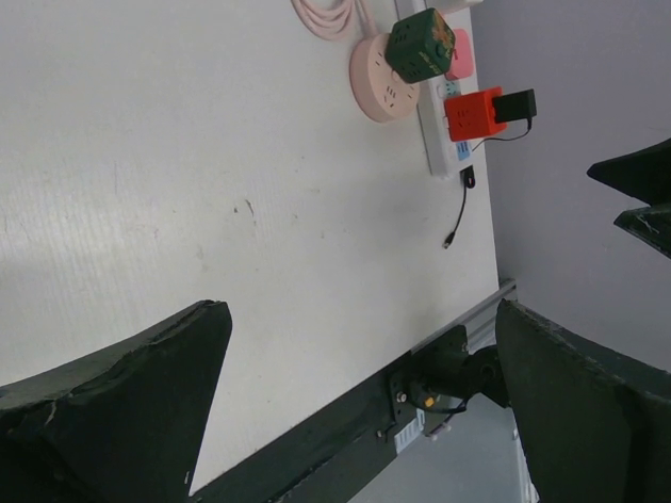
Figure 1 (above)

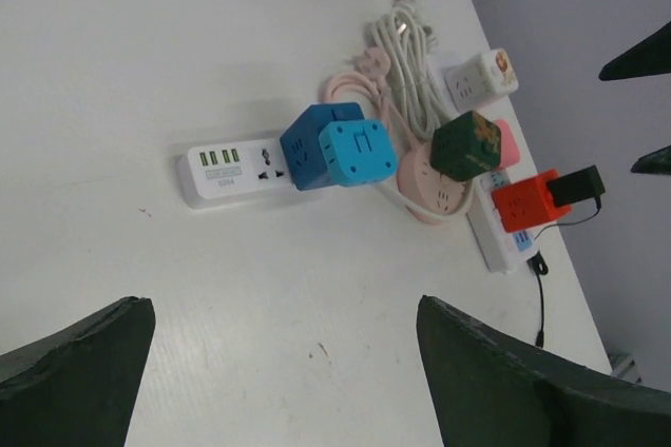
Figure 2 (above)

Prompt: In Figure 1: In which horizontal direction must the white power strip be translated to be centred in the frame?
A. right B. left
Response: B.

